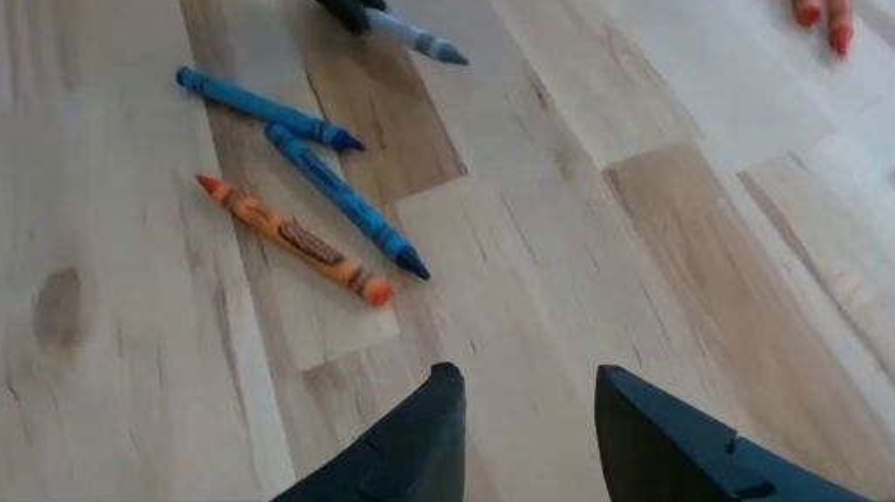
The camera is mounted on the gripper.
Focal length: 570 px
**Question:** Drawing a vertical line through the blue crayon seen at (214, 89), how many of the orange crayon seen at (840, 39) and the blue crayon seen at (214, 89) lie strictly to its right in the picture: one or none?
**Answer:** one

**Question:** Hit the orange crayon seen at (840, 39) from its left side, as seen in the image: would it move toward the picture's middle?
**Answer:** no

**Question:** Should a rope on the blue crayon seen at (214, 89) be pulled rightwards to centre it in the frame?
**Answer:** yes

